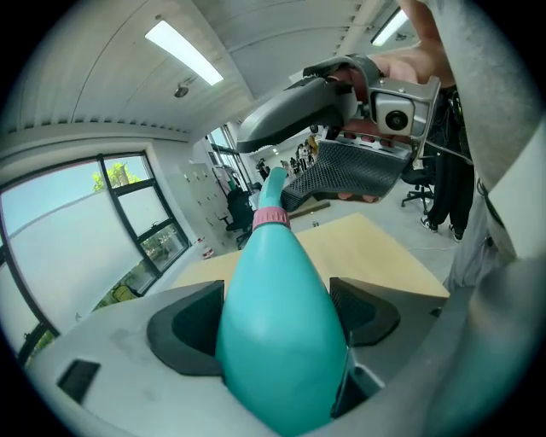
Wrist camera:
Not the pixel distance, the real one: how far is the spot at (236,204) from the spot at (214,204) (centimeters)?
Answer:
45
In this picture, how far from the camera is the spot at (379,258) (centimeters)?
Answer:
29
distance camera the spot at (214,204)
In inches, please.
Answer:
96
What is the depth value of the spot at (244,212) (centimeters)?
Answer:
251
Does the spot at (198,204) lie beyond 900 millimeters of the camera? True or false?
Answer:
True.
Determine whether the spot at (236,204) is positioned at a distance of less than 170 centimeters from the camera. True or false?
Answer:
False.
